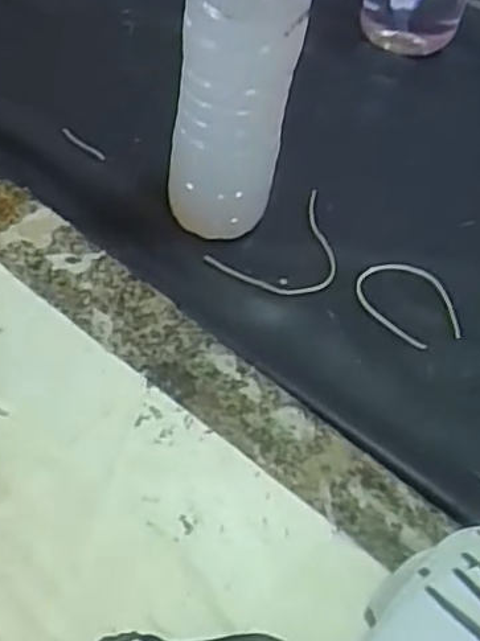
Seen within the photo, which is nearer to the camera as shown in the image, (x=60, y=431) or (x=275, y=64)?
(x=60, y=431)

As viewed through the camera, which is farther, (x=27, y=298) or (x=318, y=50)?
(x=318, y=50)

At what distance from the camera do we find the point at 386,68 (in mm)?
661

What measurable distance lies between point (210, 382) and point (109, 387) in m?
0.051

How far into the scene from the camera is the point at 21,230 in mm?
426

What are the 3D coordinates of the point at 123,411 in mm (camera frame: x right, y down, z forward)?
(-56, 43, 359)

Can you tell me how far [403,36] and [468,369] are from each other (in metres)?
0.365

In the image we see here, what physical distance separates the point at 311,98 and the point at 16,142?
233 millimetres

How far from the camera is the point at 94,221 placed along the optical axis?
0.485 metres

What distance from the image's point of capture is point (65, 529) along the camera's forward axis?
0.320m

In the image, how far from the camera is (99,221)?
1.593ft

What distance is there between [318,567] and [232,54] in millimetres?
256

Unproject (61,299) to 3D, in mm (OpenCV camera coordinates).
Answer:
(-96, -11, 401)

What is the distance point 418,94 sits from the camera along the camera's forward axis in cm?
64.3

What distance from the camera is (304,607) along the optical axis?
0.311 metres

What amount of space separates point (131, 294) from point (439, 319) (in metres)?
0.183

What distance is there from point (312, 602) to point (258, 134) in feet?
0.817

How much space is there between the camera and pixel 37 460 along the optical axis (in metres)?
0.337

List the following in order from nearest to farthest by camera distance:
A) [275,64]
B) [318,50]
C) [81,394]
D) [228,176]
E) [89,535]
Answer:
[89,535] < [81,394] < [275,64] < [228,176] < [318,50]

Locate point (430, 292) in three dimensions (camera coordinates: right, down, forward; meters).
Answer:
(0.113, -0.017, 0.475)

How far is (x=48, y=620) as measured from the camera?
295 millimetres

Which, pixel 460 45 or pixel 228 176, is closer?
pixel 228 176

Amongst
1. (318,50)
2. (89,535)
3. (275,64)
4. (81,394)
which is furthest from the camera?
(318,50)
